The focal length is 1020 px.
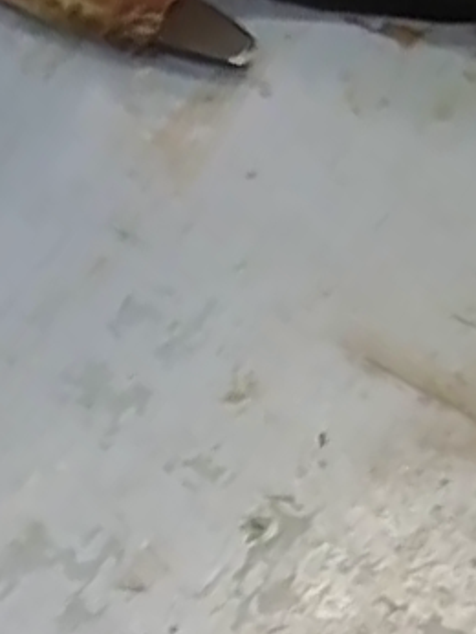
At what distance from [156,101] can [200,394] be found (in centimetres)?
11.4

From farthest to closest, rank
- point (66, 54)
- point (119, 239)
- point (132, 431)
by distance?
point (66, 54), point (119, 239), point (132, 431)

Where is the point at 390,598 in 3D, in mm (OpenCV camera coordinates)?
(43, 79, 285)

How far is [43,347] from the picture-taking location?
1.036 feet

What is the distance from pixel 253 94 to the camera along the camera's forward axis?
1.206 feet

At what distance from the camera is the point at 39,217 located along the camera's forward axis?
1.114 feet

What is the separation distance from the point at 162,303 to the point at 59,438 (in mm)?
56

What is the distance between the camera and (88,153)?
0.35m

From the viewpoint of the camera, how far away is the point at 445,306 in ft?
1.09

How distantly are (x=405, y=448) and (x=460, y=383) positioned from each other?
0.03 m

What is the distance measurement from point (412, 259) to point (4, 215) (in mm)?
135

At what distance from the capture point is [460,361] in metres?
0.32

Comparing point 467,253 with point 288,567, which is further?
point 467,253

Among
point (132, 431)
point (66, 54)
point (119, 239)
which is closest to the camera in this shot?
point (132, 431)

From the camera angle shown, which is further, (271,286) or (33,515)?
(271,286)

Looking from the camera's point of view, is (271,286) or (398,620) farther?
(271,286)

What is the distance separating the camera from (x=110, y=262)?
0.33 meters

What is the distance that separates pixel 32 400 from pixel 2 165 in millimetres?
89

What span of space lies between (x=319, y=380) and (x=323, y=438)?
1.9cm

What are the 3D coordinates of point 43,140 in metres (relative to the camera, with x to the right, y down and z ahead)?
(-0.067, -0.061, 0.355)

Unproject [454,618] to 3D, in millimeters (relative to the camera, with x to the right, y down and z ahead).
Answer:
(60, 84, 283)

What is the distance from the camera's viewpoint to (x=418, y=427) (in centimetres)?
30.9

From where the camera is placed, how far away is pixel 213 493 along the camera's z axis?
298 millimetres
